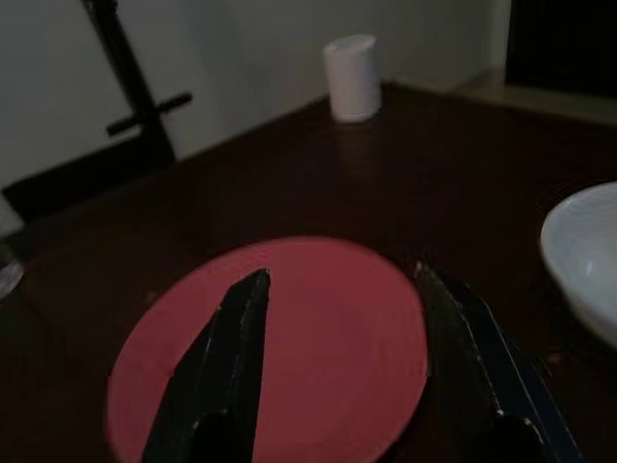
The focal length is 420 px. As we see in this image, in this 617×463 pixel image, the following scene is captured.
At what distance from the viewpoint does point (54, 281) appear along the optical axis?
0.424 m

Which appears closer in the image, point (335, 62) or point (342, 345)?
point (342, 345)

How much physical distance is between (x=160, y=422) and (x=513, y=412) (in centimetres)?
5.7

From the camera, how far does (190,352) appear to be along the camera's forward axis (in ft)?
0.258

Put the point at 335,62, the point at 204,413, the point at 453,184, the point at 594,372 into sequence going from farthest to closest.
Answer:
1. the point at 335,62
2. the point at 453,184
3. the point at 594,372
4. the point at 204,413

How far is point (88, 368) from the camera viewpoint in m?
0.320

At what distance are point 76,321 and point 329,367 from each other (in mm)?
236

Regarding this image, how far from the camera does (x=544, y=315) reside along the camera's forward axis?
10.89 inches

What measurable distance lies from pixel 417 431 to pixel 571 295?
119 mm

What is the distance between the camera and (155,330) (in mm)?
317

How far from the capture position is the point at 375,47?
21.74 inches

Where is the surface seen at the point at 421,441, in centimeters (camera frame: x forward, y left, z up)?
(22.8, -6.1, -11.4)

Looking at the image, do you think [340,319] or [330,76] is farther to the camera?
[330,76]

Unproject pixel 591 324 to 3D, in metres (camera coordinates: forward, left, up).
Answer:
(0.246, -0.167, -0.055)

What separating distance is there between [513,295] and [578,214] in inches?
2.87

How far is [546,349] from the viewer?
0.844ft

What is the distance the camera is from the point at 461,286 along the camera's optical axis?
90mm

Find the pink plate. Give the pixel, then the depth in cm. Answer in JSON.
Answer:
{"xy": [316, 332], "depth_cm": 29.7}
